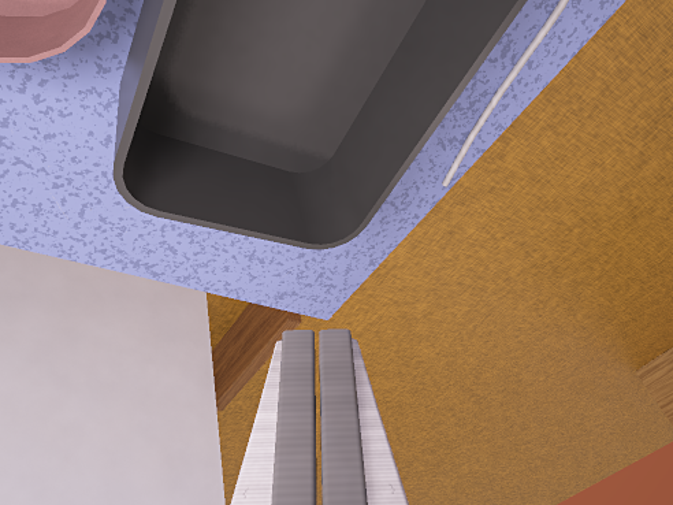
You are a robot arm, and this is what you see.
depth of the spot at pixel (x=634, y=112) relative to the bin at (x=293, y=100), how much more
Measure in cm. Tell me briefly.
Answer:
The spot at pixel (x=634, y=112) sits 120.6 centimetres further back.
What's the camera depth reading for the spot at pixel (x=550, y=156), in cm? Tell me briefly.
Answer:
Around 159.5 centimetres.
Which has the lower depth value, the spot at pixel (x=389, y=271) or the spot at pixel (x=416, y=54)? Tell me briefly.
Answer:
The spot at pixel (x=416, y=54) is closer.
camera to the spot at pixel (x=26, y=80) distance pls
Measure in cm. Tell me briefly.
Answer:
Around 29.6 centimetres.
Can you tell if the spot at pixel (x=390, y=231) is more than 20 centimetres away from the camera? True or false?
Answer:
true
